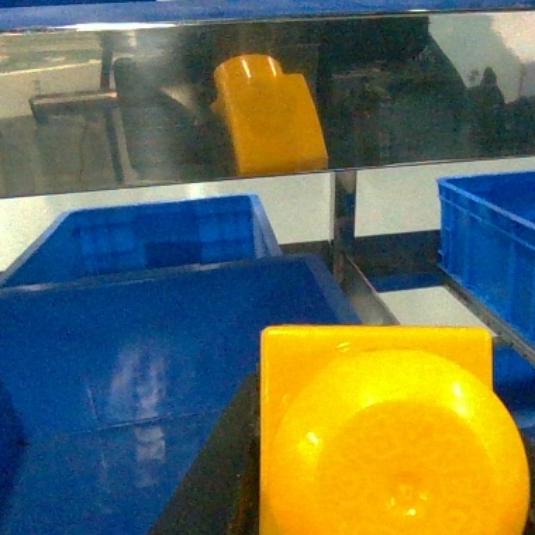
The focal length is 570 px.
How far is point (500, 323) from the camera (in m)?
0.834
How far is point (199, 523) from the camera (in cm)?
6.3
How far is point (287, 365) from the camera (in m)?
0.076
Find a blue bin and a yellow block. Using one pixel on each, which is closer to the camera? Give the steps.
Blue bin: pixel (107, 385), depth ≈ 58.7 cm
Yellow block: pixel (390, 475), depth ≈ 6.3 cm
Depths: 6.3 < 58.7
Answer: yellow block
